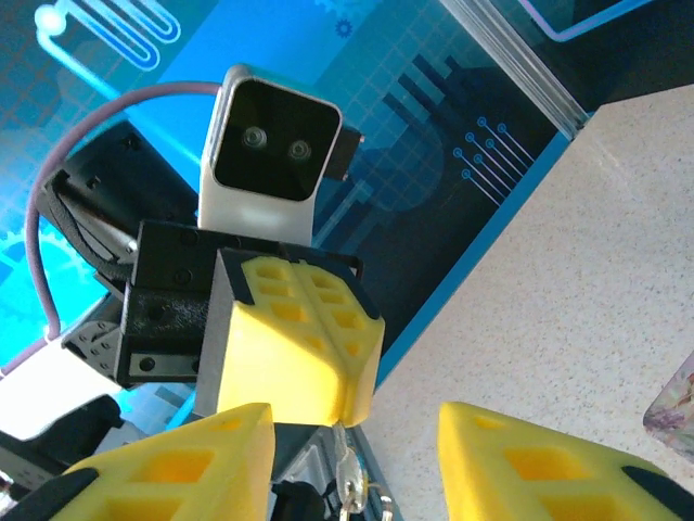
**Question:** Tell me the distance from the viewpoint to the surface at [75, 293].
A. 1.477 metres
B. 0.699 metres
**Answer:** B.

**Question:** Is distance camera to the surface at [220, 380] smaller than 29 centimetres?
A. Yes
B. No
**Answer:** A.

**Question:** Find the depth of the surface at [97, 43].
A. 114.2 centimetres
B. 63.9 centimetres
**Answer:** B.

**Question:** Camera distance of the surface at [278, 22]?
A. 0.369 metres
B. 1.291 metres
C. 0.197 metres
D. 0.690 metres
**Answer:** D.

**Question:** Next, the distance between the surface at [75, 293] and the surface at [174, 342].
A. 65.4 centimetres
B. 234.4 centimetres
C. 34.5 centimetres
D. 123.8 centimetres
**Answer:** A.

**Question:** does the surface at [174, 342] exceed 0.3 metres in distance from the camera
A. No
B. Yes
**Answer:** A.

